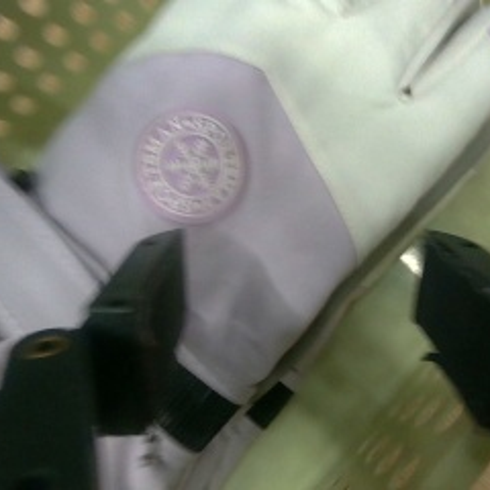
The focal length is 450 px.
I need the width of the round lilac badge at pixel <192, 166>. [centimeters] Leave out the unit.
2.4

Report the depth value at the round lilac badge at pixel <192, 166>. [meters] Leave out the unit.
0.101

